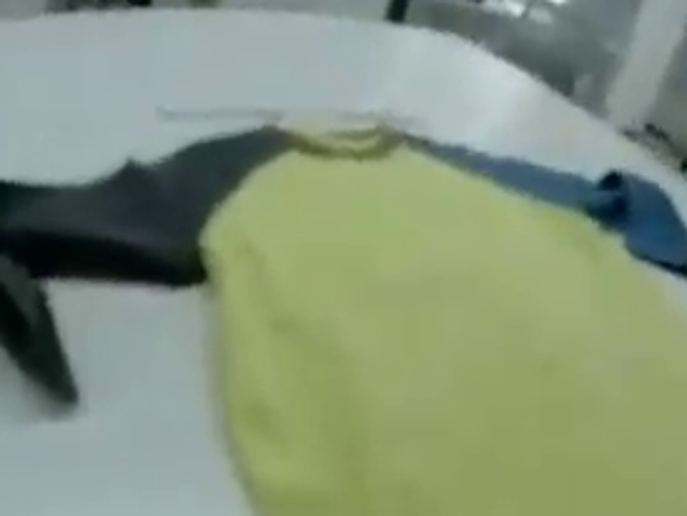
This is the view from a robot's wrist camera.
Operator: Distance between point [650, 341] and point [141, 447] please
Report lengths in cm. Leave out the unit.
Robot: 33.3
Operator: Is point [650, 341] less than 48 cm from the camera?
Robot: yes
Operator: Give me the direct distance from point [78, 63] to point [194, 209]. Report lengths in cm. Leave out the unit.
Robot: 41.5
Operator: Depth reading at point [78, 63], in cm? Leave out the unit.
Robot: 60.1
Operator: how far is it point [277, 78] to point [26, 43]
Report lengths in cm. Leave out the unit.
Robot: 42.6
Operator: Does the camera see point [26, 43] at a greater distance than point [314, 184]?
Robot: yes
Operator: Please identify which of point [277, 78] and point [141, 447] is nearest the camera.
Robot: point [141, 447]
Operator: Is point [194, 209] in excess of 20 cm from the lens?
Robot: yes
